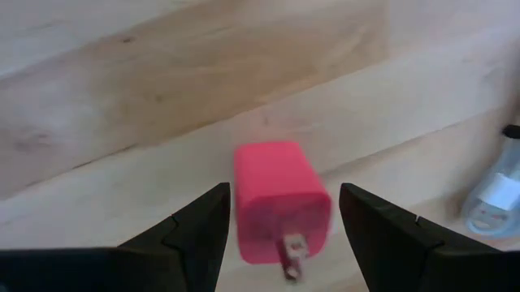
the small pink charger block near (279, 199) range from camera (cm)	9
